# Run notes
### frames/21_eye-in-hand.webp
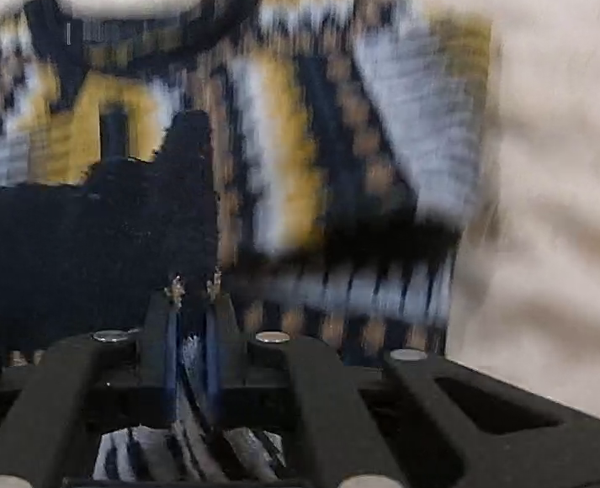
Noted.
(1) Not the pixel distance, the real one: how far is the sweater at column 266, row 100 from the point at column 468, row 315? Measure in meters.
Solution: 0.137
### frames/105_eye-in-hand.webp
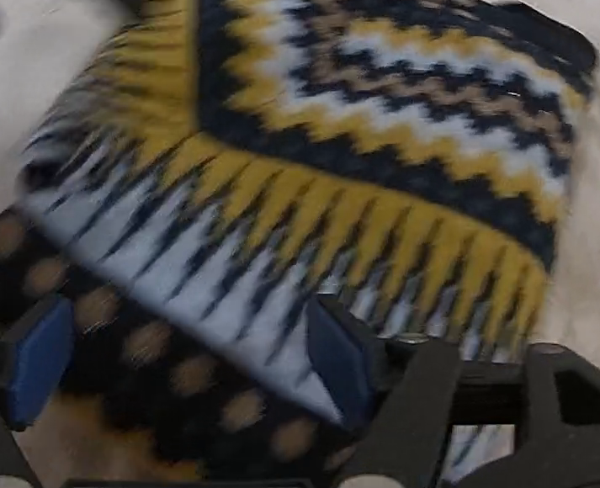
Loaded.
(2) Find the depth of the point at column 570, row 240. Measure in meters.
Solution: 0.277
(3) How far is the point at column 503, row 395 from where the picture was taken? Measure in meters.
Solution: 0.092
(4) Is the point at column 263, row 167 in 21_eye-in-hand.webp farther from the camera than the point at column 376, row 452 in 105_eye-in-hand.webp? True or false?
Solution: true
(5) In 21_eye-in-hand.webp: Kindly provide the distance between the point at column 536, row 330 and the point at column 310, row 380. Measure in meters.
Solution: 0.171
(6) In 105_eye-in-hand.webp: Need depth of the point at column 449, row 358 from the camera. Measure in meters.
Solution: 0.095
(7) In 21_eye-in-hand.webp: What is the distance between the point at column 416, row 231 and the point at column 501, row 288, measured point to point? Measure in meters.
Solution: 0.043
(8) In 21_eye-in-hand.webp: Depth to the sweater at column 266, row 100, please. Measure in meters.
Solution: 0.294
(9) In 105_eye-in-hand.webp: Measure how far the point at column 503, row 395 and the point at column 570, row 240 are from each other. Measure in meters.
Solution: 0.209
